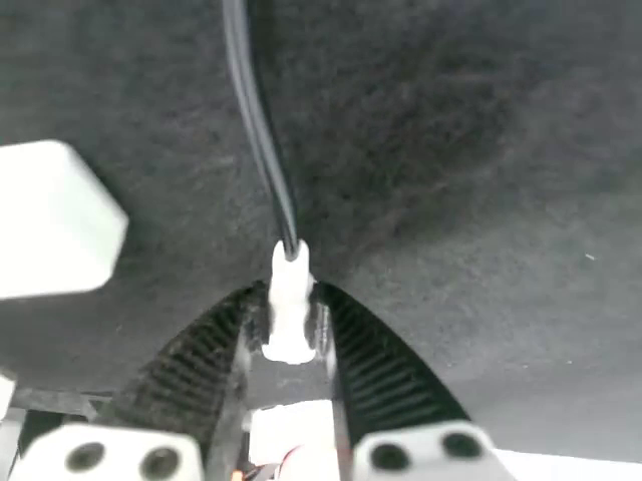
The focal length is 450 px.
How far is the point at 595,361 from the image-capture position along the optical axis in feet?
0.69

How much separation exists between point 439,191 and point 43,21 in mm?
88

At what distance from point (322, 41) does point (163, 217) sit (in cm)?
6.3

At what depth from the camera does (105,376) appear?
0.21m

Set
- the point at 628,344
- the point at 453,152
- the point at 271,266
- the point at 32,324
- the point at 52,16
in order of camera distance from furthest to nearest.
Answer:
the point at 628,344 → the point at 32,324 → the point at 271,266 → the point at 453,152 → the point at 52,16

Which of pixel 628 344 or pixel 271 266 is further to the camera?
pixel 628 344

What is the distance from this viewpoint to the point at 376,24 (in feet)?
0.25

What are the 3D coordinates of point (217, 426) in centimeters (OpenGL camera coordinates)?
(-1.8, -3.4, -8.1)

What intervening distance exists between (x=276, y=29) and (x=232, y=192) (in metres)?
0.04

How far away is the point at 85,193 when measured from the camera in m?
0.10

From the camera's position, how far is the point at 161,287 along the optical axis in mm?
145

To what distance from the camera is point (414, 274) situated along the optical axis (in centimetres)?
14.4

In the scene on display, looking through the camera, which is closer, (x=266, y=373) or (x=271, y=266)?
(x=271, y=266)

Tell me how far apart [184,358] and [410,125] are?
0.07 metres

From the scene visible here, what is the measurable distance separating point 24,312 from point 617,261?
0.637 feet

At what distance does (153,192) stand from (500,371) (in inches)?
7.22

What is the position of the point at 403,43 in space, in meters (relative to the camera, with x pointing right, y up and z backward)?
(0.015, 0.033, -0.080)

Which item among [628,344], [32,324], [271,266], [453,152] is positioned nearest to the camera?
[453,152]

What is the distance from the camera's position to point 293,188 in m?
0.10

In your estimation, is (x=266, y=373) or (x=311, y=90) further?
(x=266, y=373)

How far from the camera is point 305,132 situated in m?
0.10

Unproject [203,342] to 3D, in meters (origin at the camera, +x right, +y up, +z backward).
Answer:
(-0.025, -0.024, -0.102)

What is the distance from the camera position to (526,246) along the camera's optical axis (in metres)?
0.13
